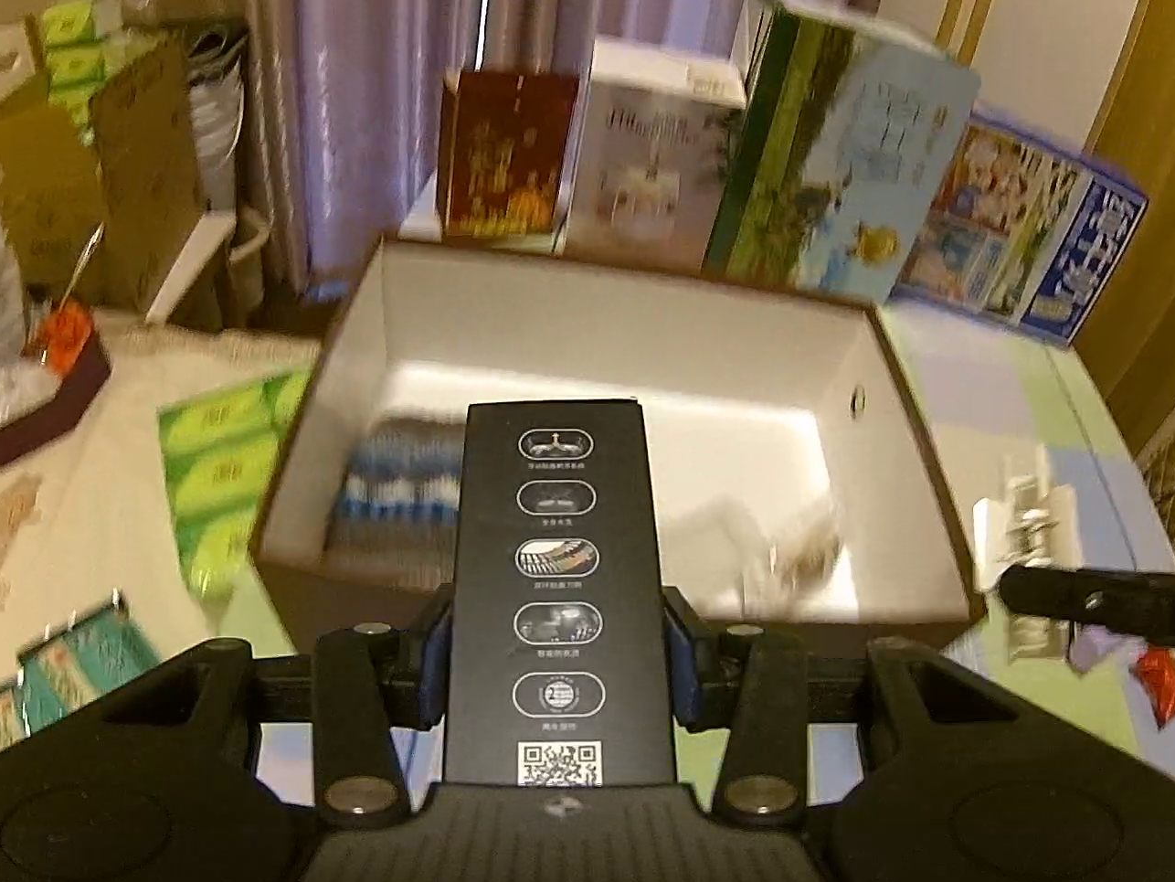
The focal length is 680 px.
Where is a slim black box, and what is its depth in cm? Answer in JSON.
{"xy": [556, 689], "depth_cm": 10.8}
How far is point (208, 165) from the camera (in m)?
1.233
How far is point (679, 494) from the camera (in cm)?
45.5
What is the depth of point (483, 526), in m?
0.126
